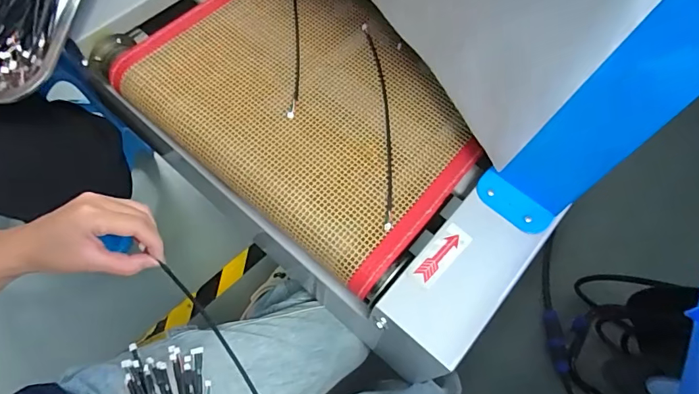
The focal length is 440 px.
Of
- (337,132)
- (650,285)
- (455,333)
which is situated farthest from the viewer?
(650,285)

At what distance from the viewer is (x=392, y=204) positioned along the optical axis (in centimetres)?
45.0

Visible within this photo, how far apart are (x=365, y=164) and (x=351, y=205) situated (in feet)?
0.17

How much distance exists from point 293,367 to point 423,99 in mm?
345

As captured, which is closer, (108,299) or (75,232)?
(75,232)

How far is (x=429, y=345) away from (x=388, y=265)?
8.1cm

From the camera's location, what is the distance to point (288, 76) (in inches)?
20.54

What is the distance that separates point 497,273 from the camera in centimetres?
41.3

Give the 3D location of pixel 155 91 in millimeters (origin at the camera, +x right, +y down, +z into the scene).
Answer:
(-226, -123, 510)

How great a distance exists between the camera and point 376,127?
1.624ft

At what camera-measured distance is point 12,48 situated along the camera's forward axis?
19.33 inches

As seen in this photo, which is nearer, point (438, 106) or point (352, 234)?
point (352, 234)

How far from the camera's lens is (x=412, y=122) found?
505 mm

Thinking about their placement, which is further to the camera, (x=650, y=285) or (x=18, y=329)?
(x=18, y=329)

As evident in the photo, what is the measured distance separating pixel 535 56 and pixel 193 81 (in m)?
0.38

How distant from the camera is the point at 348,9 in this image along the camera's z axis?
0.55 m

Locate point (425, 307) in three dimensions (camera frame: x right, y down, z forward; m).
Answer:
(0.068, 0.099, 0.393)

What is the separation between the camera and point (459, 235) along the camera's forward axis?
0.43 m

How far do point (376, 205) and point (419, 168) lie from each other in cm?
6.7

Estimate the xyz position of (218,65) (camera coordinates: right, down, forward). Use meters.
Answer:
(-0.158, -0.158, 0.527)

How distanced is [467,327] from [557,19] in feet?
0.85

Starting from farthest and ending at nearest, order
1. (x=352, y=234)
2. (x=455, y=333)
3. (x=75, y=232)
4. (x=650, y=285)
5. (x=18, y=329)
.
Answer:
(x=18, y=329) → (x=650, y=285) → (x=352, y=234) → (x=455, y=333) → (x=75, y=232)

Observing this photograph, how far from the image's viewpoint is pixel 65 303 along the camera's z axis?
0.96 m
